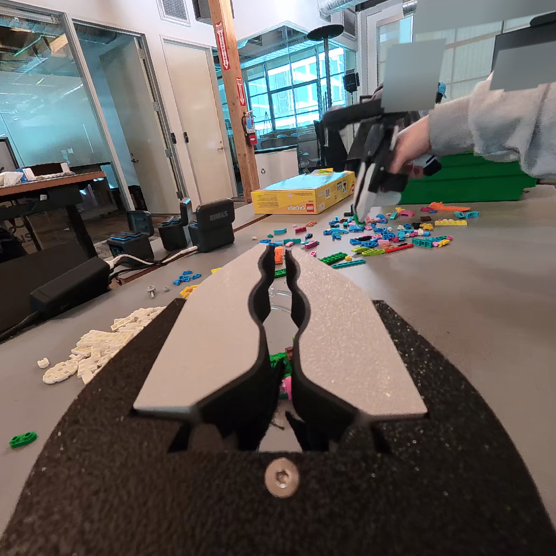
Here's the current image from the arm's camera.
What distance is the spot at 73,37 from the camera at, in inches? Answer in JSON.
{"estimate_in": 125.0}
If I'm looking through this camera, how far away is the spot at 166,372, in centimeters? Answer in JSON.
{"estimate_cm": 7.1}
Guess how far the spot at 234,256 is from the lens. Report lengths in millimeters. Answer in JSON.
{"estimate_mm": 520}
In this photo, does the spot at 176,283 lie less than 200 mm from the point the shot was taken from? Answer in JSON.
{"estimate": false}
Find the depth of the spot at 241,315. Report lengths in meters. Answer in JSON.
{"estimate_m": 0.088}
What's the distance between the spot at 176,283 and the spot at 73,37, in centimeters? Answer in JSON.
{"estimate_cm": 433.0}
